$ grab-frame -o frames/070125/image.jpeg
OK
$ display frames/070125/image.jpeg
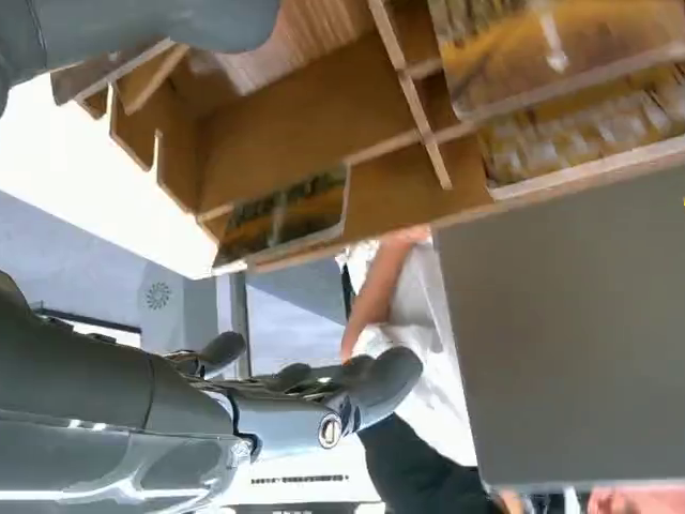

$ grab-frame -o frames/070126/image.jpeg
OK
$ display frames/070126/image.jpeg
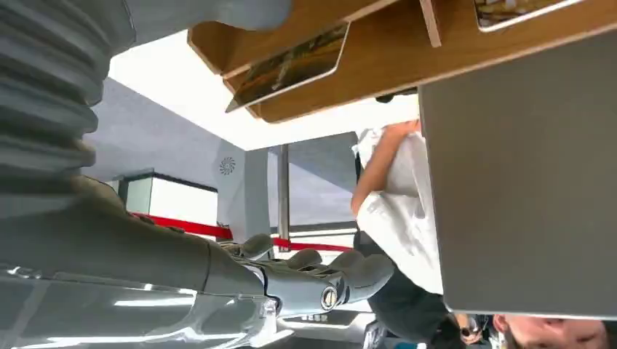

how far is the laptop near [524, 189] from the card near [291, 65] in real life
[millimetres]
183 mm
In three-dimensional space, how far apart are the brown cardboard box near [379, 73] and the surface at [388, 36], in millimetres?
19 mm
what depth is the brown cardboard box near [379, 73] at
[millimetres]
145 mm
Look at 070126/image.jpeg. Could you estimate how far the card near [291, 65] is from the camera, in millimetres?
131 mm
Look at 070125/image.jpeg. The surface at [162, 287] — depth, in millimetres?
1489 mm
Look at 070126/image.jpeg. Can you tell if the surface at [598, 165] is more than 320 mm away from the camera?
no
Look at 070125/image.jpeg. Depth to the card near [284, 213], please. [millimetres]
170 mm
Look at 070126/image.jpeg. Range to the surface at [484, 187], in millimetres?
222 mm
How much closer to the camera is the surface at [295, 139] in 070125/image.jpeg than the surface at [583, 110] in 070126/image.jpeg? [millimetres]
40 mm
